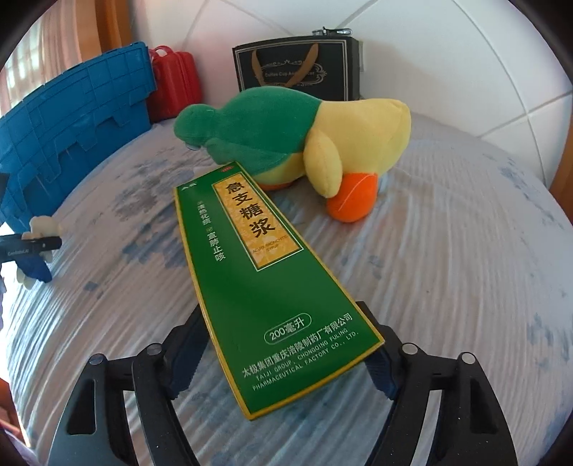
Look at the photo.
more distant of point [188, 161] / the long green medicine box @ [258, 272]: point [188, 161]
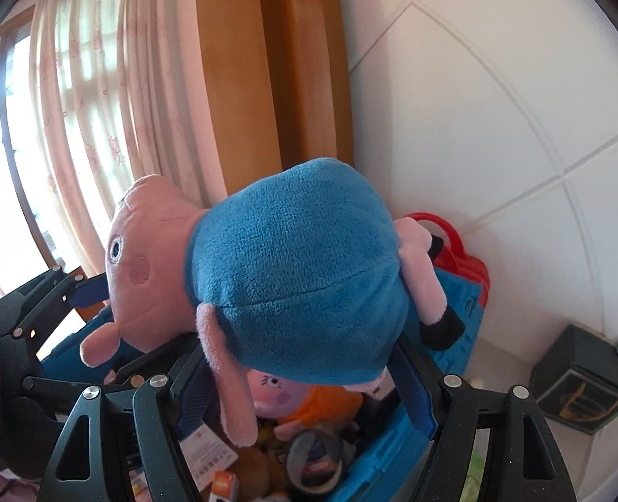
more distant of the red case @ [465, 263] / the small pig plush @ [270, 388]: the red case
